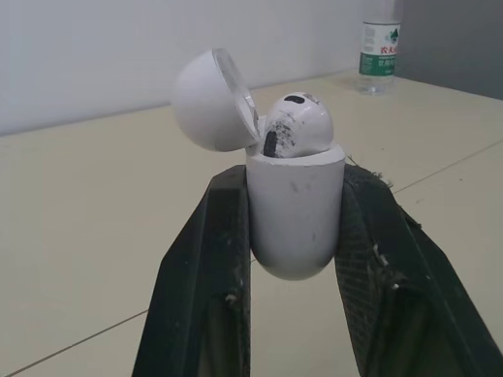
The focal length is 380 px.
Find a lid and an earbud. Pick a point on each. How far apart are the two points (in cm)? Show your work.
Lid: pixel (213, 108), depth ~ 7.2 cm
Earbud: pixel (299, 125), depth ~ 7.5 cm
Difference across the image ~ 1.7 cm
Depth difference = 7.5 - 7.2 = 0.3 cm
Total distance = sqrt(difference across the image**2 + depth difference**2) = sqrt(1.7**2 + 0.3**2) = 1.7 cm
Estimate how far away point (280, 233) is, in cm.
7.7
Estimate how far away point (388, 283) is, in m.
0.060
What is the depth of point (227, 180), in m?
0.081
